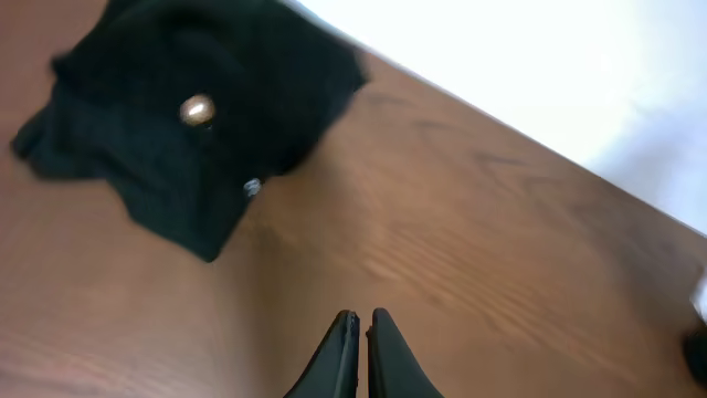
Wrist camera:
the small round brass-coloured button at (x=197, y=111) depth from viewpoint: 39.5 cm
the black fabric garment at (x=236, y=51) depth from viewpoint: 44.3 cm
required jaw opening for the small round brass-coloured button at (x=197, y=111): 3.8 cm
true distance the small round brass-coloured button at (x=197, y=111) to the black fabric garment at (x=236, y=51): 10.3 cm
